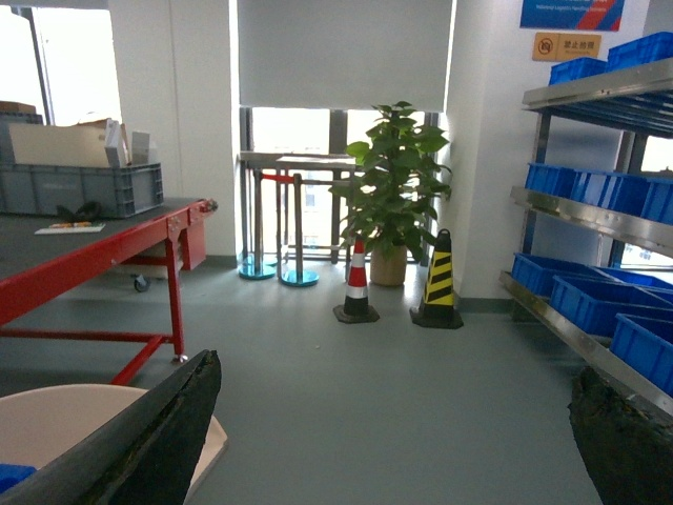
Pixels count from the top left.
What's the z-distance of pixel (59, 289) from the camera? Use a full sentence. The camera is separated from pixel (59, 289) by 1.25m.
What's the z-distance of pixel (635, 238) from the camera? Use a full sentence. The camera is separated from pixel (635, 238) by 1.61m.
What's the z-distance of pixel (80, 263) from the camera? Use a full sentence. The camera is separated from pixel (80, 263) by 1.36m.
